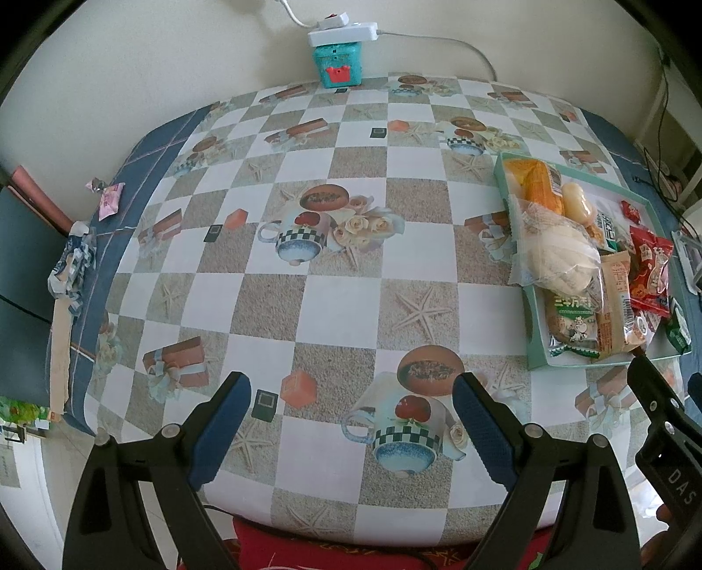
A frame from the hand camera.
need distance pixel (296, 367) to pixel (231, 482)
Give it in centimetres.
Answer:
About 12.1 centimetres
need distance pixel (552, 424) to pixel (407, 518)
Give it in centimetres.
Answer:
About 13.8 centimetres
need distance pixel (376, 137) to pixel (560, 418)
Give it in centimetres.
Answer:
About 36.8 centimetres
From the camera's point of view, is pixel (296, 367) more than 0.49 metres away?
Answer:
Nope
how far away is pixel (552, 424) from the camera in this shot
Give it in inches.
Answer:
About 6.2 inches
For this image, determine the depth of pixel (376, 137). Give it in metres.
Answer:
About 0.300 metres
